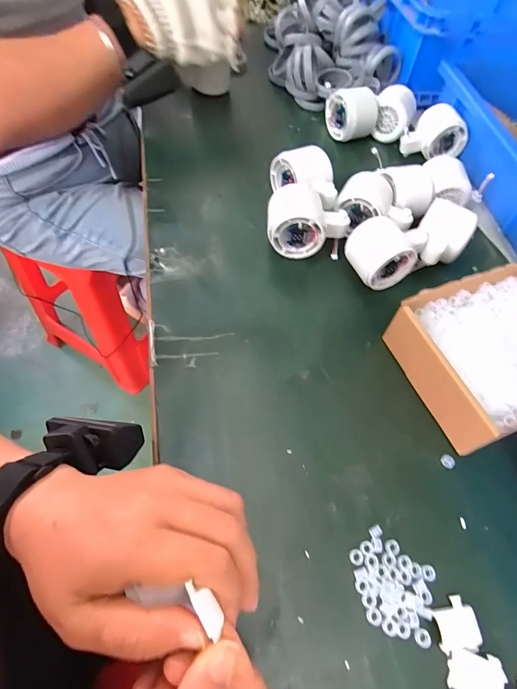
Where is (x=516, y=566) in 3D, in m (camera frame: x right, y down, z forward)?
(0.195, 0.168, 0.252)

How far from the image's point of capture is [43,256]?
692mm

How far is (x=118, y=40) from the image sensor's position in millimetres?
433

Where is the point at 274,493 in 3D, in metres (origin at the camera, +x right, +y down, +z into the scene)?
(0.014, 0.114, 0.269)

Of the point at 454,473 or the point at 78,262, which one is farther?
the point at 78,262

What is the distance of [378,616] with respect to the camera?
0.750 feet

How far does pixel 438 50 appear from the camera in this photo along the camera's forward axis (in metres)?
0.531

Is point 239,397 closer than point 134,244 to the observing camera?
Yes

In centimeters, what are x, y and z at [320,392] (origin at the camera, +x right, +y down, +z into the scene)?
(5.6, 4.4, 31.7)

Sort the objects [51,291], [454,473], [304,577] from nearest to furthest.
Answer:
[304,577] < [454,473] < [51,291]

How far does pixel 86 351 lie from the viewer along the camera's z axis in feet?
3.397

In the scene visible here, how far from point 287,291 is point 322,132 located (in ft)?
1.121

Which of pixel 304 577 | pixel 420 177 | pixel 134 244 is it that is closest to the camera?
pixel 304 577

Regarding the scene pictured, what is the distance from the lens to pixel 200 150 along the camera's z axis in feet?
2.033

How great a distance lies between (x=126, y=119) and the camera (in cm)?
64.1

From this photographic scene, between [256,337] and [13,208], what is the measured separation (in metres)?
0.512

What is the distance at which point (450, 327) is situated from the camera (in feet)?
1.067

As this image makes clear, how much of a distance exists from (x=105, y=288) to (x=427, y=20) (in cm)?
69.8

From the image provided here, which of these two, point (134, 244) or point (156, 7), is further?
point (134, 244)

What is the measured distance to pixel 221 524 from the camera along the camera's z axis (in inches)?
7.32

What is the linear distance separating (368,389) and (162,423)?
180mm

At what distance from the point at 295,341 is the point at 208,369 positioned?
87 mm

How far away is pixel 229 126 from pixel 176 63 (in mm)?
162
